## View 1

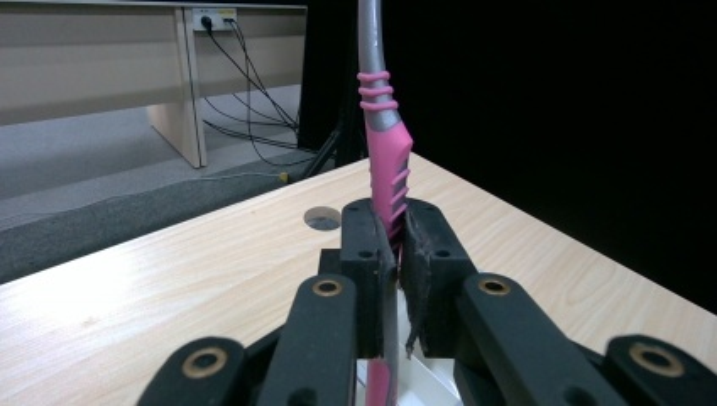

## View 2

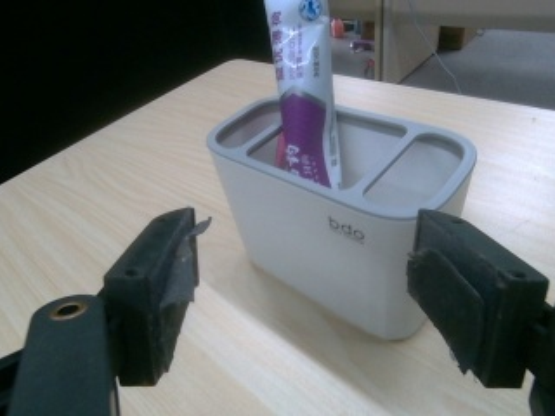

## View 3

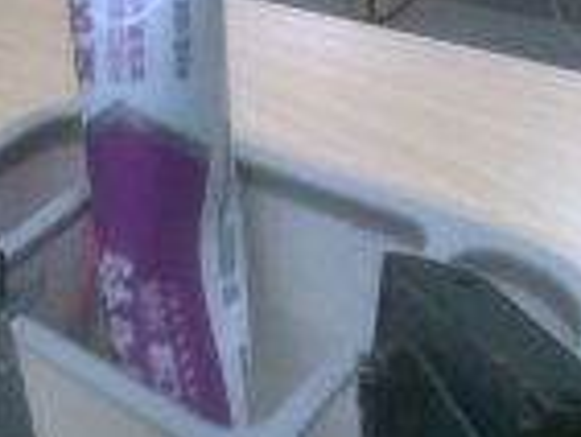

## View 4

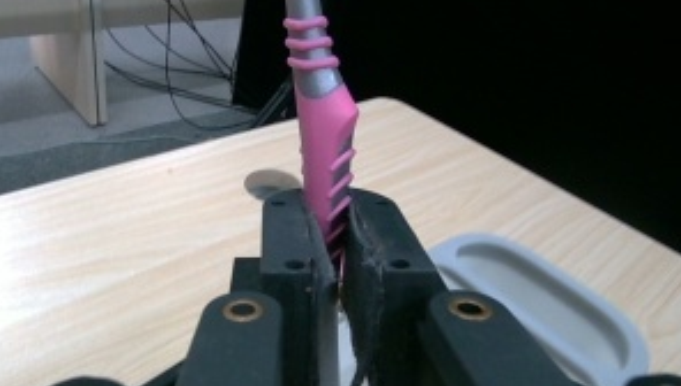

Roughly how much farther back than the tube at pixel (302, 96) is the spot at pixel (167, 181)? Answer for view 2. Approx. 7.5 inches
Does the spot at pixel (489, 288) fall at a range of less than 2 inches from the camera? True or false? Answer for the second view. False
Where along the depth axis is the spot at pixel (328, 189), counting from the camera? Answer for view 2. Approx. 7.2 inches
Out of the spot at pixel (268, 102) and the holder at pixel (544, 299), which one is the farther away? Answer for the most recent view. The spot at pixel (268, 102)
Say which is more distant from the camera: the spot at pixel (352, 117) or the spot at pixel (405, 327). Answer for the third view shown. The spot at pixel (352, 117)
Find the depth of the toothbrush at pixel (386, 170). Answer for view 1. Approx. 3.5 inches
